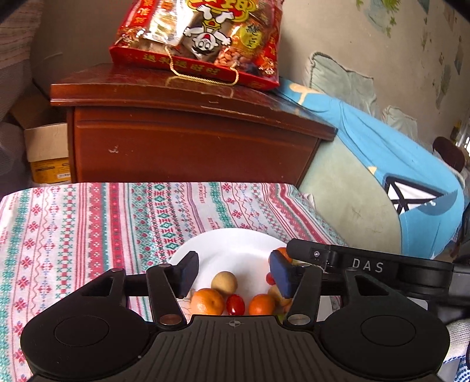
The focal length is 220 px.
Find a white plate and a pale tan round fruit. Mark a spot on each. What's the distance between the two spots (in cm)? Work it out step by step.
White plate: pixel (238, 251), depth: about 28.6 cm
Pale tan round fruit: pixel (224, 281), depth: about 21.6 cm
Offset across the image: about 2.4 cm
Depth offset = 28.6 - 21.6 = 7.0 cm
Distance = sqrt(offset across the image^2 + depth offset^2) = sqrt(2.4^2 + 7.0^2) = 7.4 cm
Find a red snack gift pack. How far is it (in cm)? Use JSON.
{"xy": [227, 41], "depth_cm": 38.2}
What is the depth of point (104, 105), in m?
0.216
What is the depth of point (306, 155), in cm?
43.0
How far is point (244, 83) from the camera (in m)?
0.475
